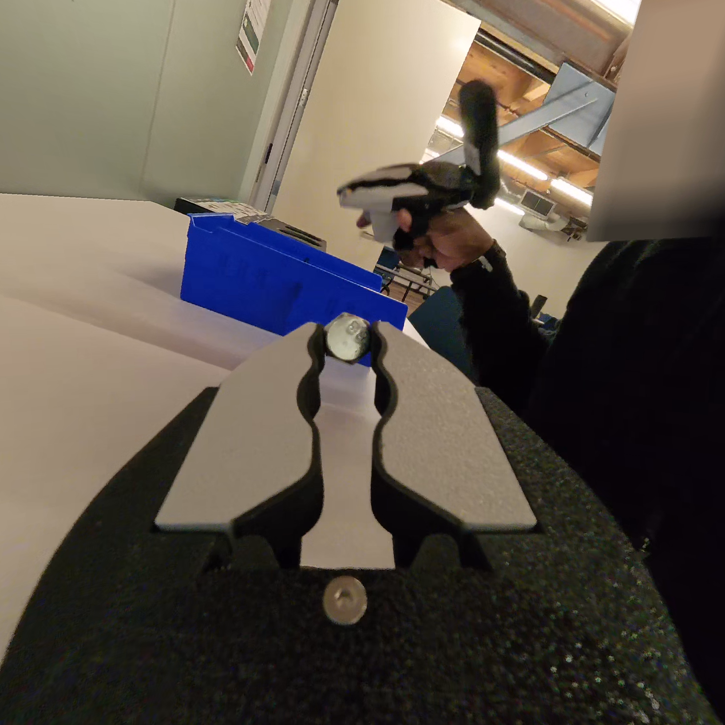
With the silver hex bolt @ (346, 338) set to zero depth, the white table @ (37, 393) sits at 3.5 inches.
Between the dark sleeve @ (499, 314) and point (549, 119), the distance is 141.9 inches.
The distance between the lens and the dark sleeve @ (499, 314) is 19.0 inches.
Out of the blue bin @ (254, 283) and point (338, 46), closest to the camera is the blue bin @ (254, 283).
